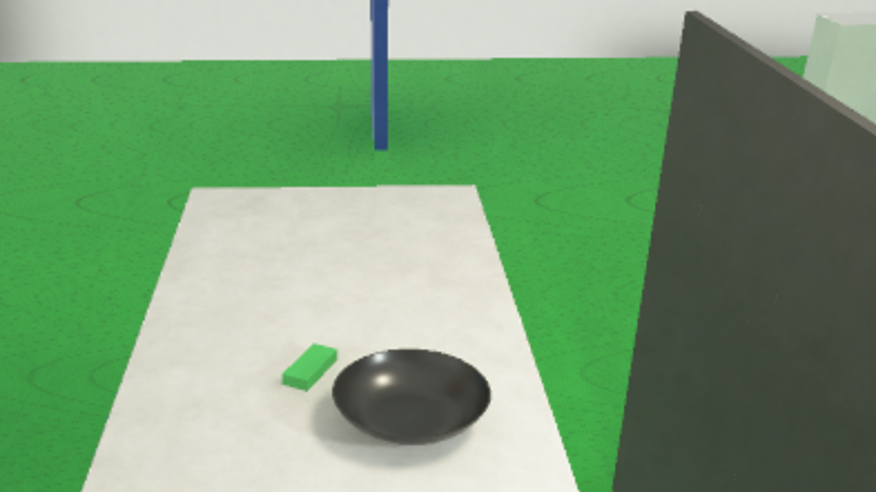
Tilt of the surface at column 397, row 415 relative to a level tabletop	0 deg
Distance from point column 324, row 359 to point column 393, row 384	10 centimeters
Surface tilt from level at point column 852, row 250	90 deg
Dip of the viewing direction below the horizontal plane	25 deg
